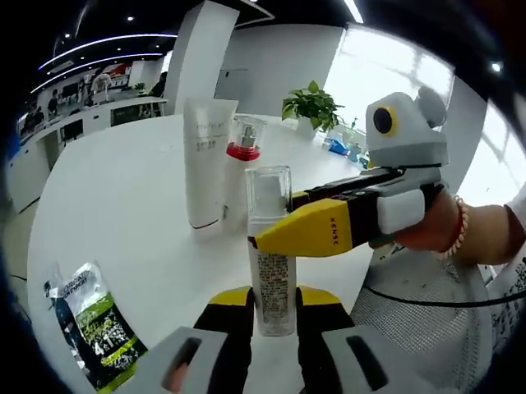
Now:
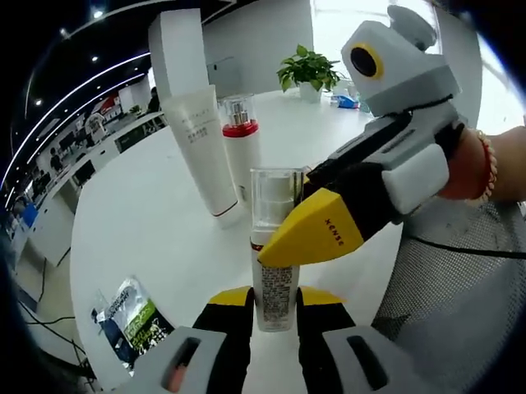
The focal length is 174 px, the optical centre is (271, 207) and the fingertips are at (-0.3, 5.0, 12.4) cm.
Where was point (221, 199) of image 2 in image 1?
[204, 214]
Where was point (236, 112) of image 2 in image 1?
[245, 134]
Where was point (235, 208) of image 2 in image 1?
[214, 225]
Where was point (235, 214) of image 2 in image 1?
[211, 231]
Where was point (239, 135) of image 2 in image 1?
[240, 158]
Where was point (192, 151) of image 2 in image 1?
[195, 159]
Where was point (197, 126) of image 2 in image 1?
[209, 137]
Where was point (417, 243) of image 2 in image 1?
[371, 294]
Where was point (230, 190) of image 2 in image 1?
[215, 207]
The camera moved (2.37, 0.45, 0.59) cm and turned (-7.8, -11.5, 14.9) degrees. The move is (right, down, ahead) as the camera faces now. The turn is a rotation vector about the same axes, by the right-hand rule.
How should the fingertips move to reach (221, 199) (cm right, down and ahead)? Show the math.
Match in image 1: (204, 214)
Lens distortion: too large to triangulate
Estimated depth: about 21.2 cm
Right of the camera = (x - centre x) * depth / focal length = (221 - 271) * 21.2 / 174 = -6.1 cm
Down from the camera = (y - centre y) * depth / focal length = (199 - 207) * 21.2 / 174 = -1.0 cm
Offset = (right, down, depth) - fingertips = (-6.1, -1.0, 21.2) - (-0.3, 5.0, 12.4) = (-5.8, -6.0, 8.8) cm
Would the fingertips close on that exact spot? no
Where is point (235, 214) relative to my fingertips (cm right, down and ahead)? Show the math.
Match in image 1: (211, 231)
Lens distortion: too large to triangulate
Estimated depth: about 24.5 cm
Right of the camera = (x - centre x) * depth / focal length = (235 - 271) * 24.5 / 174 = -5.1 cm
Down from the camera = (y - centre y) * depth / focal length = (214 - 207) * 24.5 / 174 = 1.0 cm
Offset = (right, down, depth) - fingertips = (-5.1, 1.0, 24.5) - (-0.3, 5.0, 12.4) = (-4.8, -4.0, 12.1) cm
Would the fingertips close on that exact spot? no
